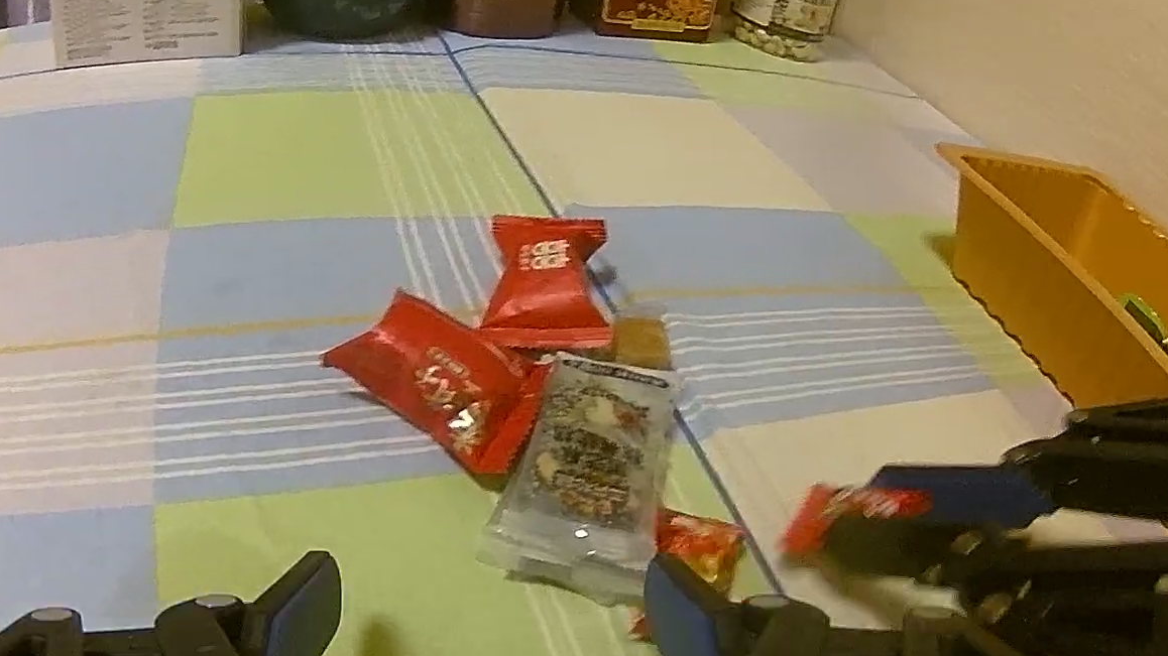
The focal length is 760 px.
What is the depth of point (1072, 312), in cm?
27.5
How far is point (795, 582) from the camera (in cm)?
21.3
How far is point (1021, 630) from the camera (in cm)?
12.4
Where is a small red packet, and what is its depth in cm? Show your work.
Position in the image: (456, 385)
Edges: (361, 334), (529, 430)
Size in the image = √((529 - 361)² + (430 - 334)²) = 193 px
Physical size ≈ 5.9 cm
Depth = focal length × physical size / size in the image = 760 × 5.9 / 193 = 23.2 cm
